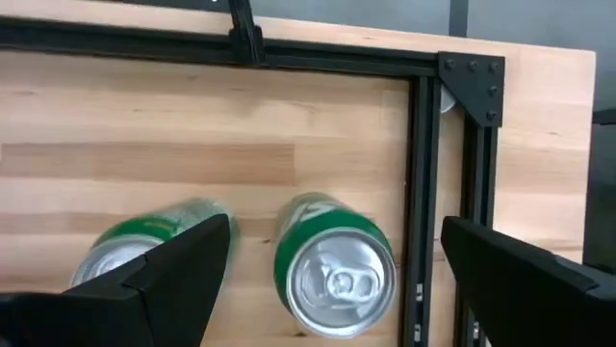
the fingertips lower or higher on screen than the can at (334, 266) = higher
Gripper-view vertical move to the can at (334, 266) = down
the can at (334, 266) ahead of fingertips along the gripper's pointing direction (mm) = 26
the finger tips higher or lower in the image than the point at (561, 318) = higher
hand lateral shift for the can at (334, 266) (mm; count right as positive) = -1
